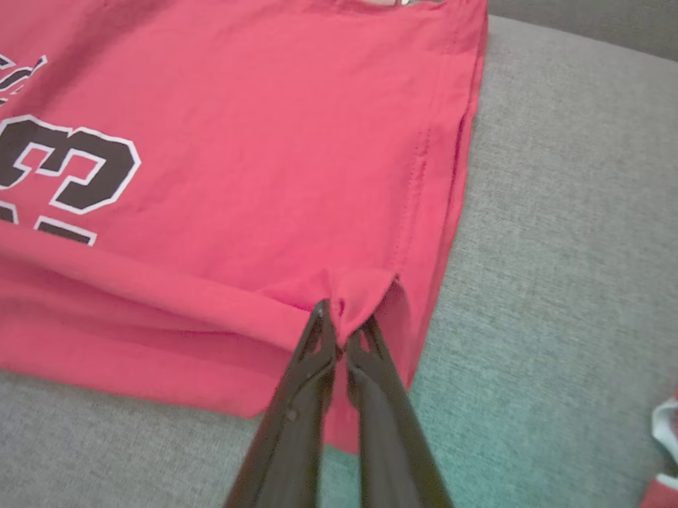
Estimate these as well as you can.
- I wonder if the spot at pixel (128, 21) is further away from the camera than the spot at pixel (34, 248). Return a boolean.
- True
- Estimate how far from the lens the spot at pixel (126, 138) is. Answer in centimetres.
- Around 17.5cm.
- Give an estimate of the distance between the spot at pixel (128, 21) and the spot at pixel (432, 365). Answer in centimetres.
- Around 25.8cm.
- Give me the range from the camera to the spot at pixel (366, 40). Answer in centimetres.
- Around 20.2cm.
